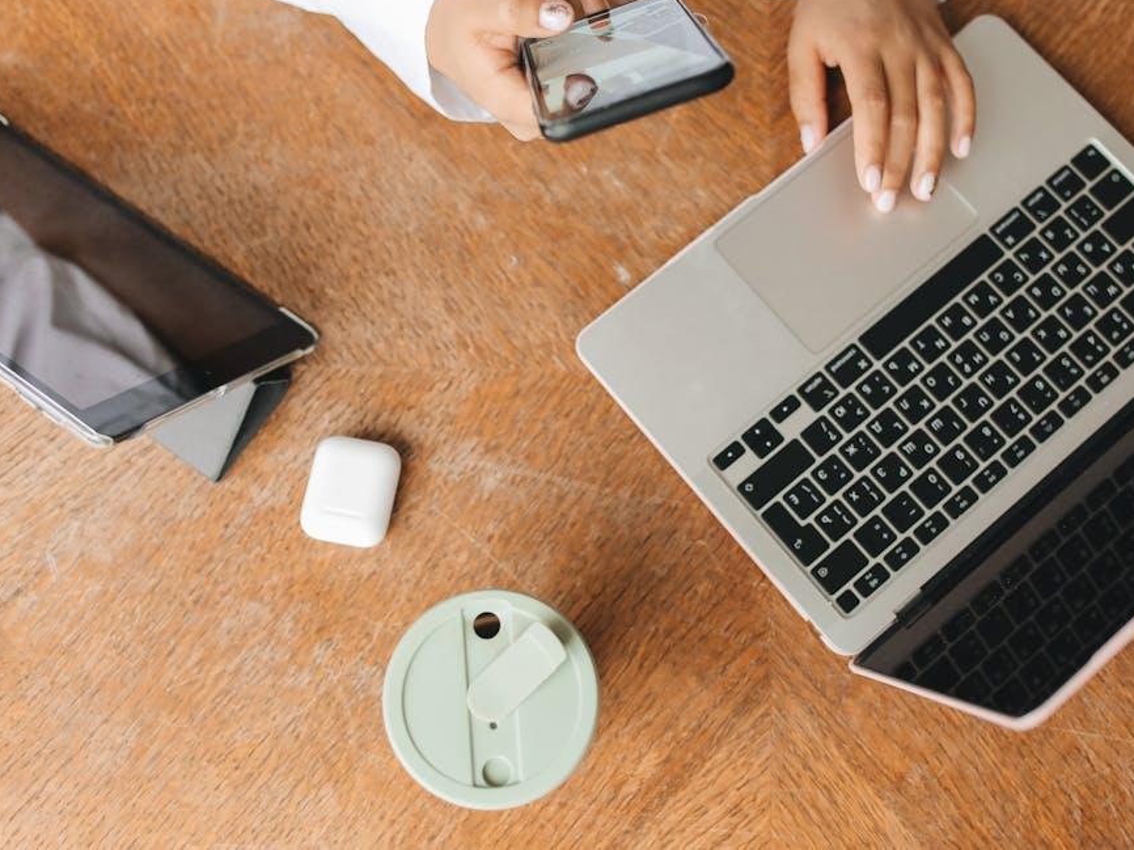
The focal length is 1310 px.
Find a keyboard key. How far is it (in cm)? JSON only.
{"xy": [930, 296], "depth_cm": 69.9}
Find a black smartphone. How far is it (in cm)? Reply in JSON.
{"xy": [622, 67], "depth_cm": 62.7}
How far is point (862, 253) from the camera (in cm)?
70.6
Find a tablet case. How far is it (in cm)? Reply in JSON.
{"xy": [223, 425], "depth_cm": 69.8}
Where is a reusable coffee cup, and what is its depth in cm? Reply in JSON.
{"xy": [490, 700], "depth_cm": 60.8}
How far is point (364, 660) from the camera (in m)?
0.690
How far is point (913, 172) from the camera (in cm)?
71.2
